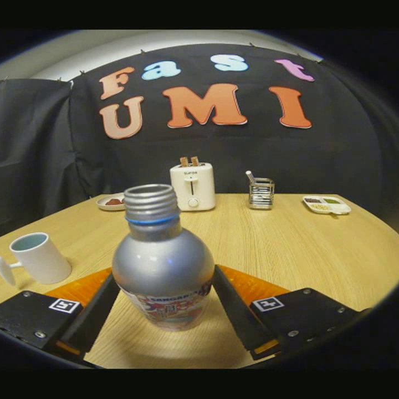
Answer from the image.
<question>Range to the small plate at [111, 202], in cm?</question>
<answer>approx. 60 cm</answer>
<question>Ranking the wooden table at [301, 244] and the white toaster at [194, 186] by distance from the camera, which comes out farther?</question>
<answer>the white toaster</answer>
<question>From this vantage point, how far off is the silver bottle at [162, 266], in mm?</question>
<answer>approx. 92 mm</answer>
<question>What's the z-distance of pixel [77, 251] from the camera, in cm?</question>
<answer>approx. 30 cm</answer>
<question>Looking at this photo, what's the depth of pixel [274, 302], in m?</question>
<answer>approx. 0.08 m</answer>
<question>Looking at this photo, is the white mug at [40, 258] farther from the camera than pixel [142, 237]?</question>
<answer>yes</answer>
